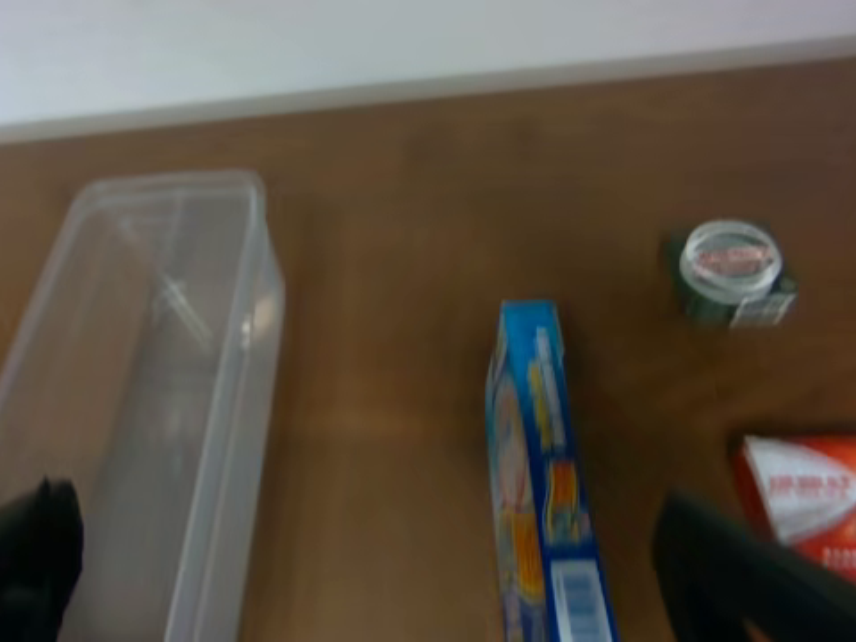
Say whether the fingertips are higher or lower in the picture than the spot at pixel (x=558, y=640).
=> higher
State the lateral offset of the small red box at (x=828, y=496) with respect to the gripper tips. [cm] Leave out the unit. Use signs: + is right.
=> 22.6
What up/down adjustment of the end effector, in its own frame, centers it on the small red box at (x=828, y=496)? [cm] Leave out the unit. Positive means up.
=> -12.5
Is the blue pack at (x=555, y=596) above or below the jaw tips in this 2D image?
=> below
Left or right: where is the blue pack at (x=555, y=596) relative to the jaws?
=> right
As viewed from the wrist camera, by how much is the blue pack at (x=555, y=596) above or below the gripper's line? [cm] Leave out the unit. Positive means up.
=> -11.4
